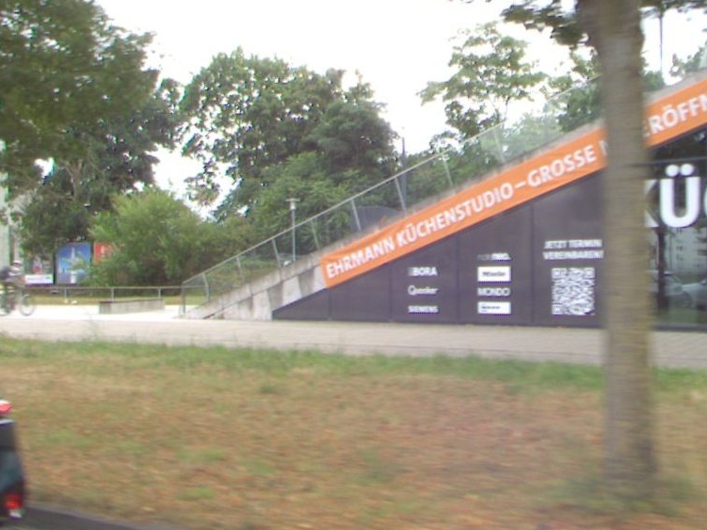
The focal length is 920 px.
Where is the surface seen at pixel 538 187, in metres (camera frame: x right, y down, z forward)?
(4.11, -1.64, 20.32)

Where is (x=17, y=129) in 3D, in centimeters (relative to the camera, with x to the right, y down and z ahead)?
(-389, -151, 1115)

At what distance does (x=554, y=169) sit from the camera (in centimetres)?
2006

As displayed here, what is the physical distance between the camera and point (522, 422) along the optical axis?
8.73m

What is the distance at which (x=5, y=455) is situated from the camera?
521 centimetres

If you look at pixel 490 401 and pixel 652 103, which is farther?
pixel 490 401

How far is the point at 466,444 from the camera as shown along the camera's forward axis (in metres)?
7.67

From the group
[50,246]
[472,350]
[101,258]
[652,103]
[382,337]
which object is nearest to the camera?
[652,103]

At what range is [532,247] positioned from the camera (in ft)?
67.0

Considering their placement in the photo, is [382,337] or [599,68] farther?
[382,337]

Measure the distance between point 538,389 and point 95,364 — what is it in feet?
22.8

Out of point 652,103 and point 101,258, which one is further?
point 101,258

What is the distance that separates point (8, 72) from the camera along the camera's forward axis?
33.8 feet

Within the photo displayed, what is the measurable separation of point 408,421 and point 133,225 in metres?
48.7

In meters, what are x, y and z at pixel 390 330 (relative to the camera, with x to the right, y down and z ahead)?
(0.86, 1.44, 21.01)

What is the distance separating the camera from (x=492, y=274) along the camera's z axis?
69.1 feet

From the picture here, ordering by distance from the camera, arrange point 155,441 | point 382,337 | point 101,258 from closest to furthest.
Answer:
point 155,441
point 382,337
point 101,258

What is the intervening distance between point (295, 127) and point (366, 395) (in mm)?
58112

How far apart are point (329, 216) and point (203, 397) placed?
44943 millimetres

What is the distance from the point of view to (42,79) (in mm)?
10687

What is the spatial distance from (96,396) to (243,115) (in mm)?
68997

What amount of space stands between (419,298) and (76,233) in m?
49.2

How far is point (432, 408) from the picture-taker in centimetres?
954
